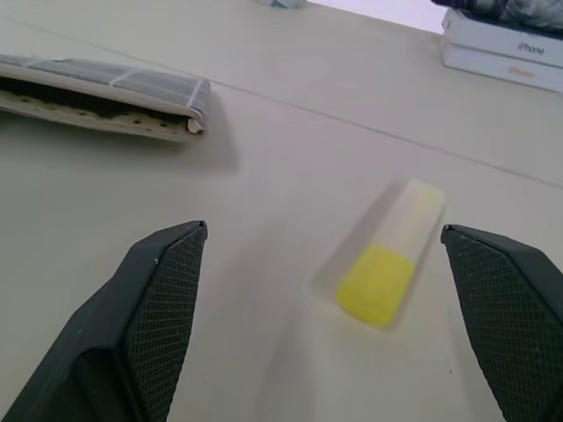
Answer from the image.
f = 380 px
> Range to the highlighter at 391,268 (cm)?
I'd say 15.2 cm.
> Range to the surface at 156,358 (cm)?
I'd say 6.7 cm.
> Range to the surface at 19,109 (cm)?
I'd say 19.1 cm.
